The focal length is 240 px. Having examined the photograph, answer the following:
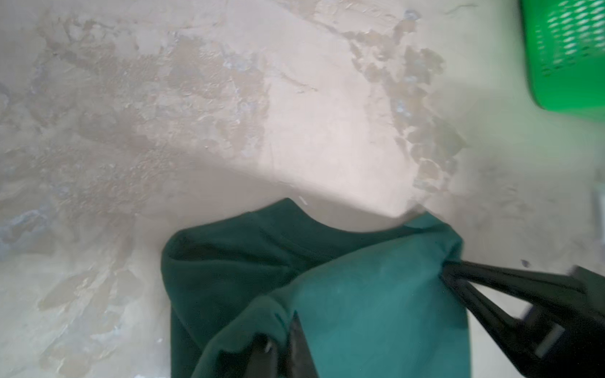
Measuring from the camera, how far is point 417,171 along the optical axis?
25.5 centimetres

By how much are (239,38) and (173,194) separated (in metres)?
0.12

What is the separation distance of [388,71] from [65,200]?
28.0 centimetres

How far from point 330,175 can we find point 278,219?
59mm

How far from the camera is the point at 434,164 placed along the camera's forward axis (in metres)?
0.27

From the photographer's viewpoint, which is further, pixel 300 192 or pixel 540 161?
pixel 540 161

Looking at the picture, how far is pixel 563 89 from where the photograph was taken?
31.9cm

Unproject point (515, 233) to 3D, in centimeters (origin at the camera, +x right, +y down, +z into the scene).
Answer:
(25.4, 4.9, 31.8)

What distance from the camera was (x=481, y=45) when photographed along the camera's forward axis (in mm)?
322

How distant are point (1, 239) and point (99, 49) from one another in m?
0.12

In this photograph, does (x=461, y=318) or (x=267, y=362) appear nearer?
(x=267, y=362)

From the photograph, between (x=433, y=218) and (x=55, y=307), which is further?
(x=433, y=218)

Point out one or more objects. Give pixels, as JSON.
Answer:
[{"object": "green cloth", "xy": [358, 310]}]

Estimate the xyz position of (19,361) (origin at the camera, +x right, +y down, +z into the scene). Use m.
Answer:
(-0.150, 0.086, 0.117)

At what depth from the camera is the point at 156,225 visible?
150mm

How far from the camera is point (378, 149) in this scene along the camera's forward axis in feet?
0.77

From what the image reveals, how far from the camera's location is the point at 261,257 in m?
0.17

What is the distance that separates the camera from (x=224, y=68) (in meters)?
0.18
